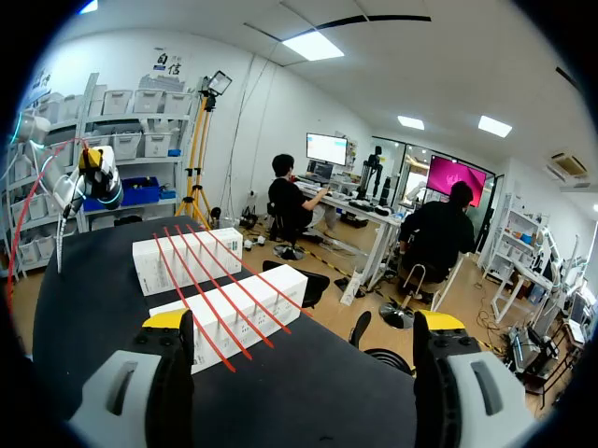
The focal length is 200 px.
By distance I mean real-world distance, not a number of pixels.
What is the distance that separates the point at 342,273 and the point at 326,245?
69.8 centimetres

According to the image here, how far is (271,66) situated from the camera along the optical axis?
7.431 feet

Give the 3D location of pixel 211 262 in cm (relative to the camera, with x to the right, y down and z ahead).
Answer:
(-22.5, 8.3, 43.8)

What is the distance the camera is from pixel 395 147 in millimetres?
5035

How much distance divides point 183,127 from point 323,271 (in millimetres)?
2296

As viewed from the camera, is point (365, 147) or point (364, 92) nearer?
point (364, 92)

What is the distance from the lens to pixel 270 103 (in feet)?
8.511

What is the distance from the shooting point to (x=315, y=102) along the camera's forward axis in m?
3.240

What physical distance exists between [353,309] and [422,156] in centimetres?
511.1

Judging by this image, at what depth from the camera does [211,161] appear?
231.2cm

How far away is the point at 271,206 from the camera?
6.308 feet

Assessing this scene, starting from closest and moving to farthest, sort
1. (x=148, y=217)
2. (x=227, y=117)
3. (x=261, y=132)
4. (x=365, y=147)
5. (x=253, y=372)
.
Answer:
(x=253, y=372)
(x=148, y=217)
(x=227, y=117)
(x=261, y=132)
(x=365, y=147)

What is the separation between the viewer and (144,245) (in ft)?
1.058

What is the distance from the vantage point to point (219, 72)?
1220 millimetres

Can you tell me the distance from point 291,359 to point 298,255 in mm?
1986

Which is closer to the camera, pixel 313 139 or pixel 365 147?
pixel 313 139

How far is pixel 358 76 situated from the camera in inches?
90.93

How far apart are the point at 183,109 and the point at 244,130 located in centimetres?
120.1

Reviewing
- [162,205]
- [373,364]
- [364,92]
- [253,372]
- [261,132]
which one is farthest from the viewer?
[364,92]

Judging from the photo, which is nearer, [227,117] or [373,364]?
[373,364]

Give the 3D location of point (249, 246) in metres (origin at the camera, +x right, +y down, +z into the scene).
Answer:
(-0.599, 0.204, 2.124)

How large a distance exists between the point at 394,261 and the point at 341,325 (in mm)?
1571

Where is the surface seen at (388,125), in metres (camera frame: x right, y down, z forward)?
(2.296, -2.809, 4.488)
